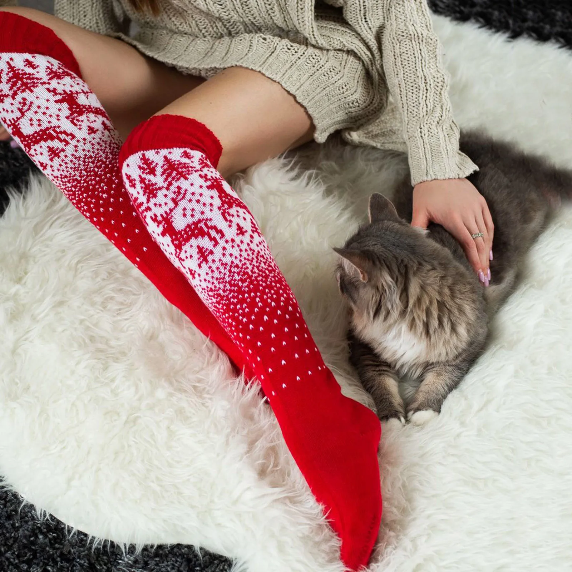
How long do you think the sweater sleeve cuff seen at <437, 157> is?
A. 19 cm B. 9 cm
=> B.
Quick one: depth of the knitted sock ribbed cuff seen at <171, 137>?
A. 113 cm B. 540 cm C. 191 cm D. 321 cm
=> A.
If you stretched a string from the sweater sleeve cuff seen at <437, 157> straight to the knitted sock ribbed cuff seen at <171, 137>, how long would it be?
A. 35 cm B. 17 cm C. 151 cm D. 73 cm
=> A.
